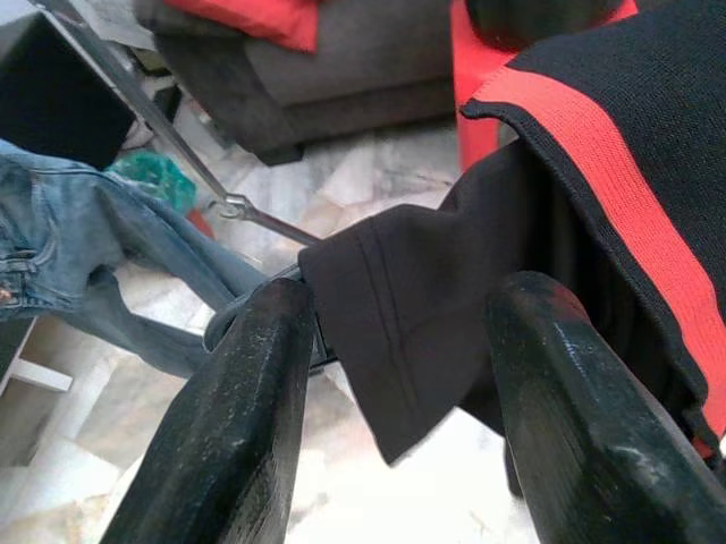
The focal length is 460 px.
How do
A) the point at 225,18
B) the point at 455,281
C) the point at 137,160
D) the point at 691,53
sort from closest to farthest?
the point at 691,53, the point at 455,281, the point at 225,18, the point at 137,160

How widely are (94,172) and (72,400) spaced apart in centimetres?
86.8

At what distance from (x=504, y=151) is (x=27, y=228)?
443mm

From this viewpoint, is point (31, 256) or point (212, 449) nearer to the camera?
point (212, 449)

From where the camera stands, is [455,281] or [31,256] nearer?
[455,281]

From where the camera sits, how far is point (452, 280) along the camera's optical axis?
143 millimetres

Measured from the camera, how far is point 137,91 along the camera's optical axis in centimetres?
63.5

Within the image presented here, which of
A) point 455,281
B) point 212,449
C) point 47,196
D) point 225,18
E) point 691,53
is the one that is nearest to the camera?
point 212,449

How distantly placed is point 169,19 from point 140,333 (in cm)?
62.3

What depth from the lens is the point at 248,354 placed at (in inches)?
2.60

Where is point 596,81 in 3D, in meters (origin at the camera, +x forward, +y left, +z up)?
(0.113, -0.058, 0.048)

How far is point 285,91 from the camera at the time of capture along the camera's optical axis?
1003 millimetres

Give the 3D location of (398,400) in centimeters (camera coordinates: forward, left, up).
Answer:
(17.0, -1.2, -4.8)

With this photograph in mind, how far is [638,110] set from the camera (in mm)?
107

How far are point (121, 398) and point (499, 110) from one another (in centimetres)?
108.4

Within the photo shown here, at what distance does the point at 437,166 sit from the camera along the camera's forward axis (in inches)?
42.79

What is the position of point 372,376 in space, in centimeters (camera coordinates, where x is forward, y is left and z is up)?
(16.0, -0.3, -3.7)

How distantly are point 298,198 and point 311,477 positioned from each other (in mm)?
647

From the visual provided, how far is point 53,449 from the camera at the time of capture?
3.154 feet

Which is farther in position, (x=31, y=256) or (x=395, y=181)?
(x=395, y=181)

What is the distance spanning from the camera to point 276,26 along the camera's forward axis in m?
0.875

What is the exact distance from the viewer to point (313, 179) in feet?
3.822

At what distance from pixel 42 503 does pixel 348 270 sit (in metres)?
1.096
